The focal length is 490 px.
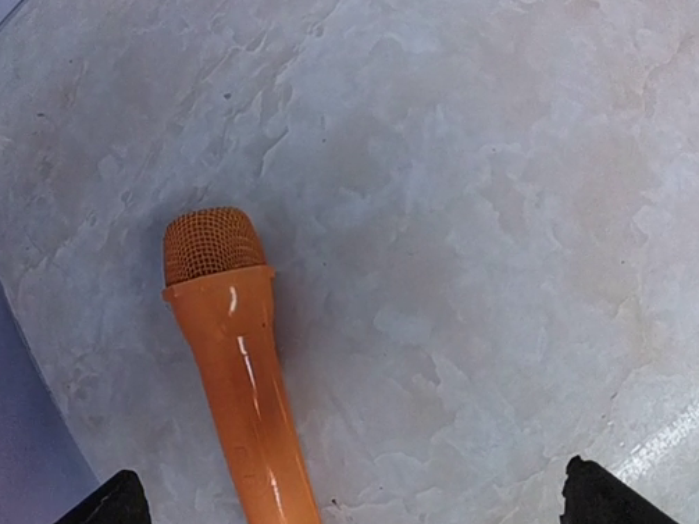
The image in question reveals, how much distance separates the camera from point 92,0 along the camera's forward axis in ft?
0.898

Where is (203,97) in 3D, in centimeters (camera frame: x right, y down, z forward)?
(-7.9, -8.8, 24.7)

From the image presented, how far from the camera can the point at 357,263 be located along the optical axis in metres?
0.223

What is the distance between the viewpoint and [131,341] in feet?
0.806

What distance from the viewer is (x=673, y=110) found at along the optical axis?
0.644ft

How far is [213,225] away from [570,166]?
16.0 centimetres

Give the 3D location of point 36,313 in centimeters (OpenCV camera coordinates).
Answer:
(-19.4, 3.2, 26.2)

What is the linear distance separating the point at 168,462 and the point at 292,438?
8.7 cm

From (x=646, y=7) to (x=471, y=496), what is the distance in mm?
262

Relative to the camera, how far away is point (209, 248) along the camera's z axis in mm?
193

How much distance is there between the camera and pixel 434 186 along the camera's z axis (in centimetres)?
21.9

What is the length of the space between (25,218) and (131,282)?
0.102 m

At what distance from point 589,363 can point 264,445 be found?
0.479ft

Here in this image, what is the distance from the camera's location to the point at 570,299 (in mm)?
203

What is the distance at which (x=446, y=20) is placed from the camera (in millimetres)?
223

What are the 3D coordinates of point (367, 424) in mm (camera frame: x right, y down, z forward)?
(8, 75, 217)

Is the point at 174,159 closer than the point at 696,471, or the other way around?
the point at 696,471

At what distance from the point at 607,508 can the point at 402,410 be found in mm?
144

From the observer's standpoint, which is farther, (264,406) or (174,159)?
(174,159)

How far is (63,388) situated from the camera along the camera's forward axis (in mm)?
254

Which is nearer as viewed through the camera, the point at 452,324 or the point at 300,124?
the point at 452,324
